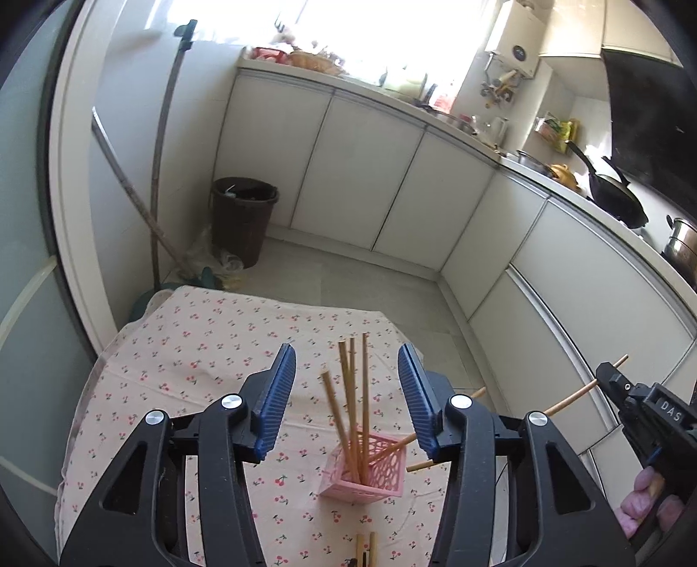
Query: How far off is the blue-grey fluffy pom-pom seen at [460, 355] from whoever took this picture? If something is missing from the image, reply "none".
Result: none
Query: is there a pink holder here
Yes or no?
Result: Yes.
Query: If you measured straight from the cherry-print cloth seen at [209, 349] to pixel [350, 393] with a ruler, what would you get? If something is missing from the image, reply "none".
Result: 26.6 centimeters.
